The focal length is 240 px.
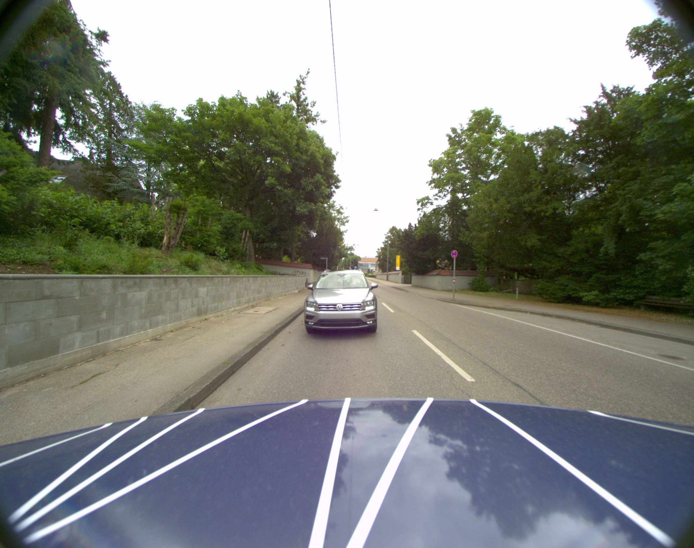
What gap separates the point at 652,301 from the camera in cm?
1056

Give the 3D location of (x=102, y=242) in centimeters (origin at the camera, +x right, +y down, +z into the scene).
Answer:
(-699, -98, 693)

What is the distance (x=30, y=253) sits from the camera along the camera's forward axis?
186 inches

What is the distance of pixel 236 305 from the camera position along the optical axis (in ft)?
27.6

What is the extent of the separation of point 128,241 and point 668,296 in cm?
2081

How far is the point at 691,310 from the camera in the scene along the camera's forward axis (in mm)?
9079

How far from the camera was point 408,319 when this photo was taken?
8.39 meters

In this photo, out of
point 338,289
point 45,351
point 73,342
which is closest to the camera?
point 45,351

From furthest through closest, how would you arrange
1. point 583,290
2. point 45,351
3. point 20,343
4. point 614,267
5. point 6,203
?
point 583,290, point 614,267, point 6,203, point 45,351, point 20,343

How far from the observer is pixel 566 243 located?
14234 millimetres

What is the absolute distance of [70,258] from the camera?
17.8ft

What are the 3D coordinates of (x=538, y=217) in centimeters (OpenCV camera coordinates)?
(1074, -334, 1374)

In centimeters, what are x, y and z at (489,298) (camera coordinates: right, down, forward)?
(959, 150, 1659)

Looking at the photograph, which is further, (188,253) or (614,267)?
(614,267)

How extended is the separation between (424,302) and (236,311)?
10.3 metres

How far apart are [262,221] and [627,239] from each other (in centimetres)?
2092

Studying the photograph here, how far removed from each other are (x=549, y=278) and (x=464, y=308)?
6502 mm

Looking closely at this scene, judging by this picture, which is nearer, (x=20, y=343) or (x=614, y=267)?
(x=20, y=343)

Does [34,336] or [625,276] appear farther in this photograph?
[625,276]

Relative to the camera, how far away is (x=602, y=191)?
11221 millimetres

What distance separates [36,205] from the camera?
17.4ft

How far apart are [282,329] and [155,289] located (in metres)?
3.06

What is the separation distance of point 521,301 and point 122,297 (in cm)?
1838
